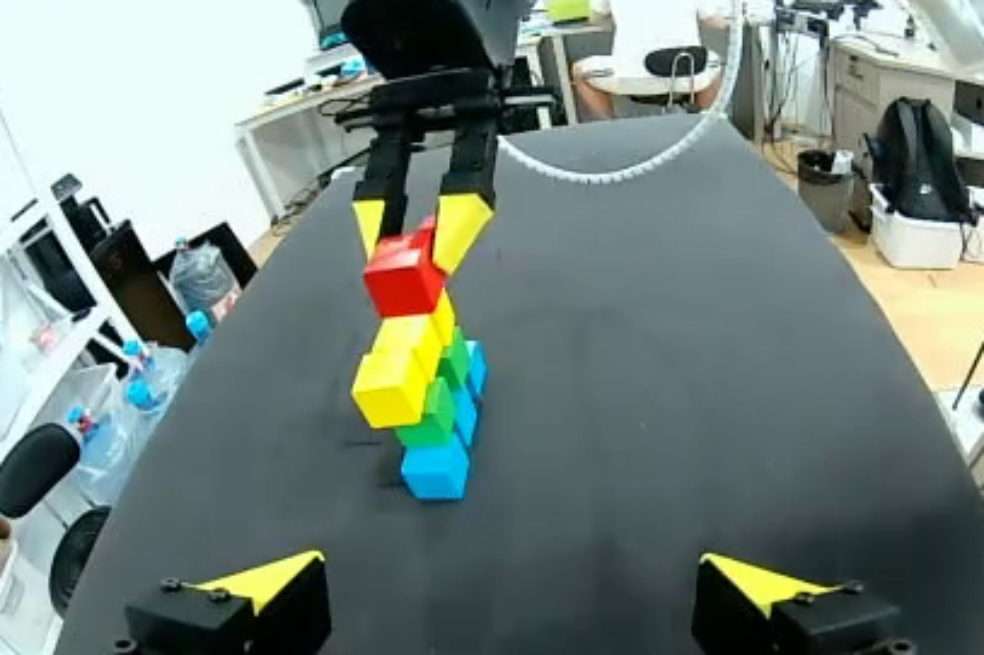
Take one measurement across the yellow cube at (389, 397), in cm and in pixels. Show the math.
Physical span ≈ 4.0 cm
Edges: (389, 354), (389, 426)
Span in pixels = 426 − 354 = 72 px
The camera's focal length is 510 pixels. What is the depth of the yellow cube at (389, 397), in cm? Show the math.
Depth = focal length × physical span ÷ span in pixels = 510 × 4.0 ÷ 72 = 28.3 cm
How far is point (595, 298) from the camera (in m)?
0.426
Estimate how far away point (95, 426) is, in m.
1.110
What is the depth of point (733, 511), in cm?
26.2
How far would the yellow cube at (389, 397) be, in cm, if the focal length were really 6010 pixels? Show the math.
Depth = focal length × physical span ÷ span in pixels = 6010 × 4.0 ÷ 72 = 333.9 cm
